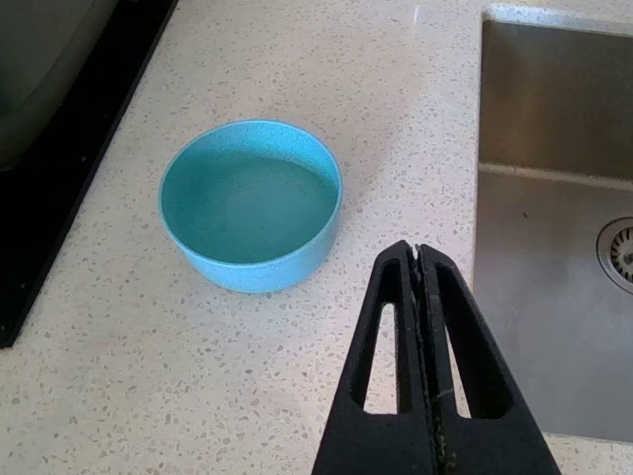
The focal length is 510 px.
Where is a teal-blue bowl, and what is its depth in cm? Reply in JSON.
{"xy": [251, 204], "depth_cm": 37.9}
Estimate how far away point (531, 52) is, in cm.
44.0
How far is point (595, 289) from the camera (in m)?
0.57
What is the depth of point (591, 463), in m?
0.32
